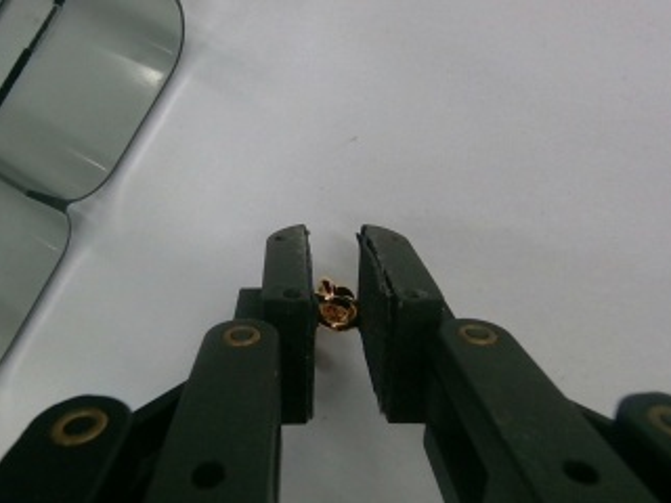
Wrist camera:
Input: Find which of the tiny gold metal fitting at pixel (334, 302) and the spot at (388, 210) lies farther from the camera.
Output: the spot at (388, 210)
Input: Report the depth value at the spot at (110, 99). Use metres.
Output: around 0.126 metres
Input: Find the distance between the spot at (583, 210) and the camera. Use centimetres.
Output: around 11.7 centimetres
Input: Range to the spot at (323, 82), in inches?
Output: around 4.9 inches
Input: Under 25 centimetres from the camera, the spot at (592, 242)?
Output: yes
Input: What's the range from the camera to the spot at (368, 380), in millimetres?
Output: around 115 millimetres
